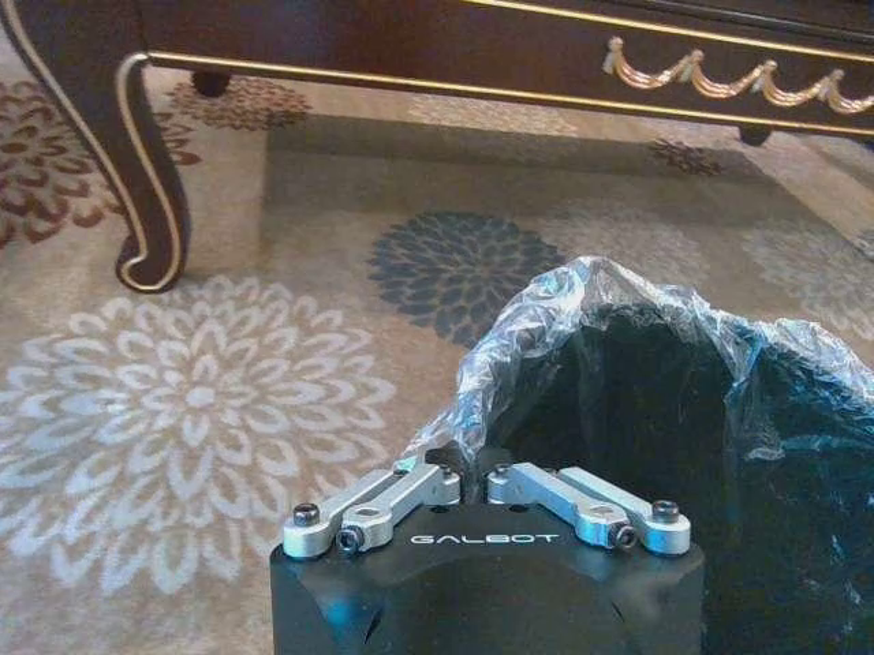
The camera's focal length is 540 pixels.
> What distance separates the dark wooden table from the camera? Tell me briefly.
The dark wooden table is at a depth of 68.2 cm.
